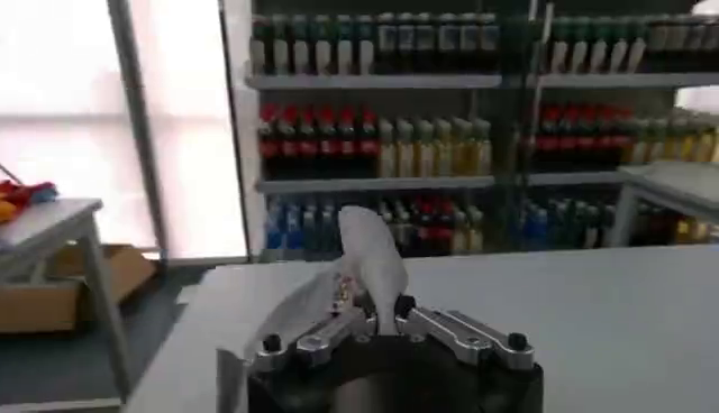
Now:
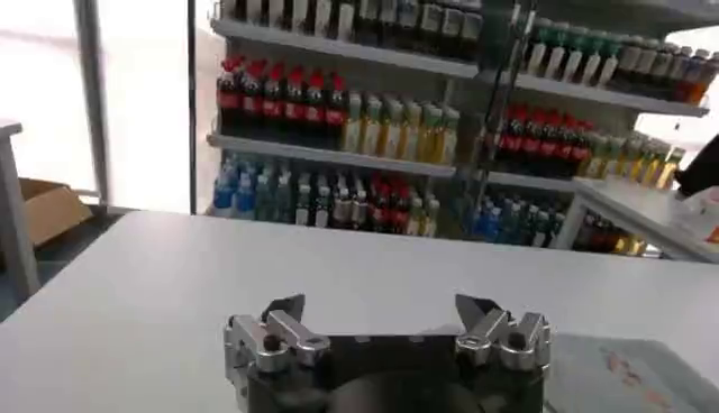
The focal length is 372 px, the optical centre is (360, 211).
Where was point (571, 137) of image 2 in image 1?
[608, 127]
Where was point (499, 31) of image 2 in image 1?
[516, 38]
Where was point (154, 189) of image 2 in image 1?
[207, 237]
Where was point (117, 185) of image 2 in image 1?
[175, 239]
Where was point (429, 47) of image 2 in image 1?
[450, 66]
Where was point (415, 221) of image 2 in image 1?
[460, 234]
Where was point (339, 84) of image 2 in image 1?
[369, 115]
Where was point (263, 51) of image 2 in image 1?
[294, 97]
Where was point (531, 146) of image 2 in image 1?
[569, 142]
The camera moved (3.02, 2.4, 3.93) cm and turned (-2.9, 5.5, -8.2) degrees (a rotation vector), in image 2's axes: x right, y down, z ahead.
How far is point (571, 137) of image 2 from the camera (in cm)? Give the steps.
In image 1: (608, 127)
Lens distortion: small
Corrected for the turn = (608, 127) rotated by (2.9, -5.5, 8.2) degrees = (572, 145)
Disparity in y = 145 − 137 = 8 px, too small to triangulate
Depth by eye ≈ 142.0 cm
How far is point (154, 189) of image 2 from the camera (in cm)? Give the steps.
In image 1: (207, 237)
Lens distortion: small
Corrected for the turn = (207, 237) rotated by (2.9, -5.5, 8.2) degrees = (163, 193)
Disparity in x = 163 − 154 = 9 px, too small to triangulate
Depth by eye ≈ 193.8 cm
